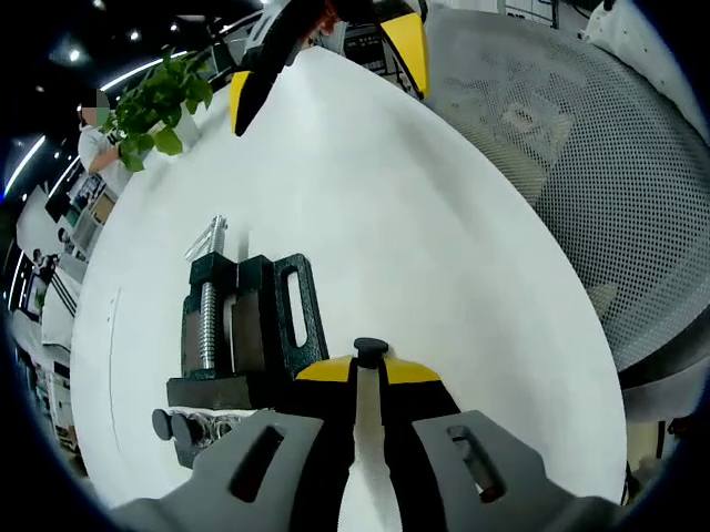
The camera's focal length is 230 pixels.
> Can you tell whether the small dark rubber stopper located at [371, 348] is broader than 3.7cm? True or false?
False.
